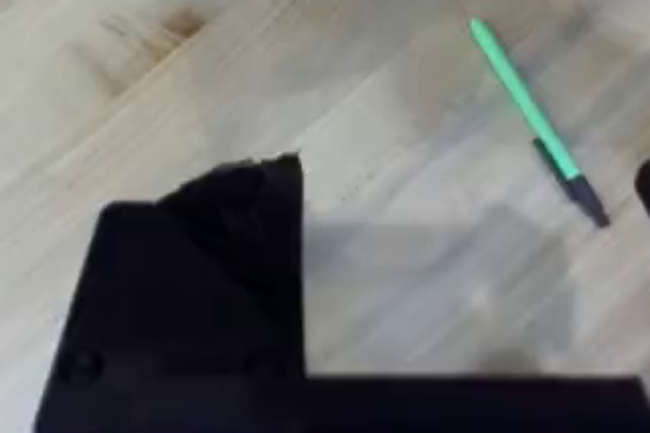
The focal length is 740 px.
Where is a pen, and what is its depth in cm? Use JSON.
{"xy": [549, 144], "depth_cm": 43.9}
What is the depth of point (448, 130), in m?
0.447
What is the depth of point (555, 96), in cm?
45.1
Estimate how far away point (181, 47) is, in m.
0.457
